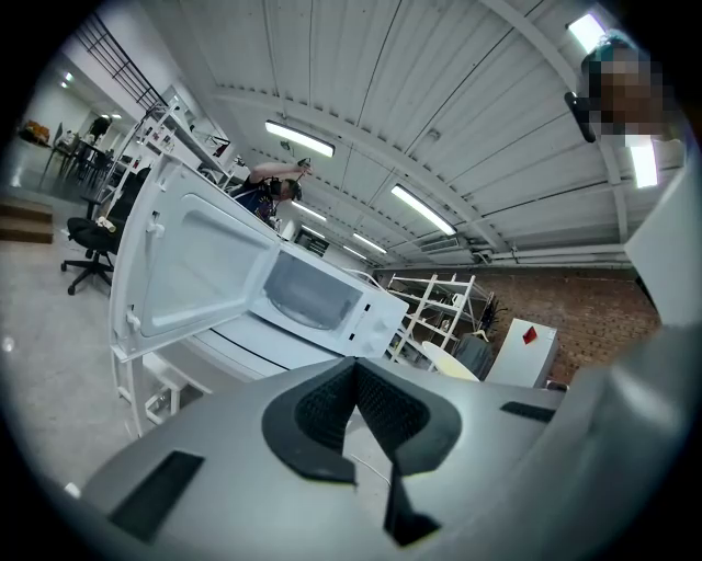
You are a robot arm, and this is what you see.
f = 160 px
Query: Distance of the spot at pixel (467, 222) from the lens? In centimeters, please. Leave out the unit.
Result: 229.2
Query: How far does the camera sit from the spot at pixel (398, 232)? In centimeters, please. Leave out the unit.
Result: 383.8
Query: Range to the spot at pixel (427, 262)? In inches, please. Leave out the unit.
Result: 166.7
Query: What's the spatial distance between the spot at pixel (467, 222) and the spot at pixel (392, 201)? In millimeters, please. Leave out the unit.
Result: 1455
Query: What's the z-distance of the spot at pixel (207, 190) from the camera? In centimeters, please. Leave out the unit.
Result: 14.6
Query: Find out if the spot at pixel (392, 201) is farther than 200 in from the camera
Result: No
